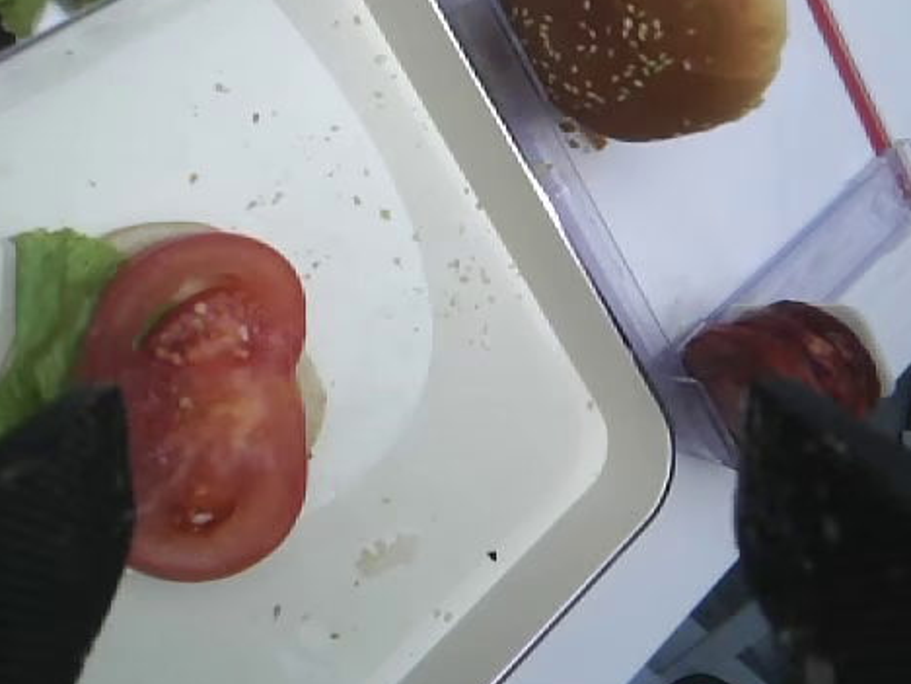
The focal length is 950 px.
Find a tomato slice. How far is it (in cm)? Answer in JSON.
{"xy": [218, 433], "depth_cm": 25.3}
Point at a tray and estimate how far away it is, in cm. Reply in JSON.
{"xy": [491, 458], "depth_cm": 32.4}
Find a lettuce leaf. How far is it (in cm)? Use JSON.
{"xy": [67, 267], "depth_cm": 24.0}
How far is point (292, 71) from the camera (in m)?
0.295
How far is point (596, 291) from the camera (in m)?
0.318
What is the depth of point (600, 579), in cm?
34.7
